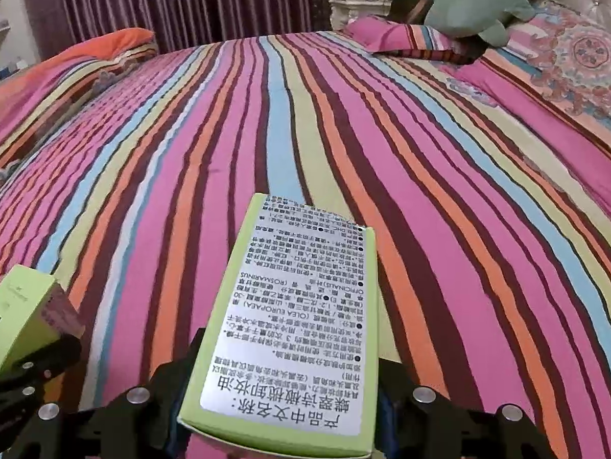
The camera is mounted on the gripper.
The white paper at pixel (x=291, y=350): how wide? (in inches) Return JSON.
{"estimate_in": 1.7}
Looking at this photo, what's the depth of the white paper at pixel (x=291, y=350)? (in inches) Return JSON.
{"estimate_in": 3.3}
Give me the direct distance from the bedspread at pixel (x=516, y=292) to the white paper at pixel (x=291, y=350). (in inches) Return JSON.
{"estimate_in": 8.4}
